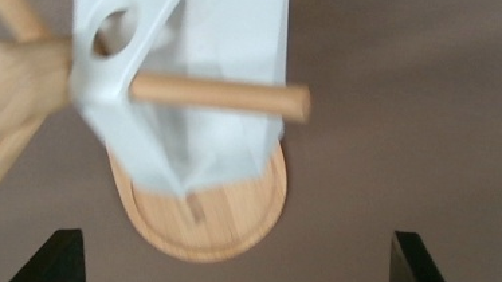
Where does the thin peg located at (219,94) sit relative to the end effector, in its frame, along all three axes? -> 4mm to the left, then 55mm up, then 7mm back.
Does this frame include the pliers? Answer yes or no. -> No.
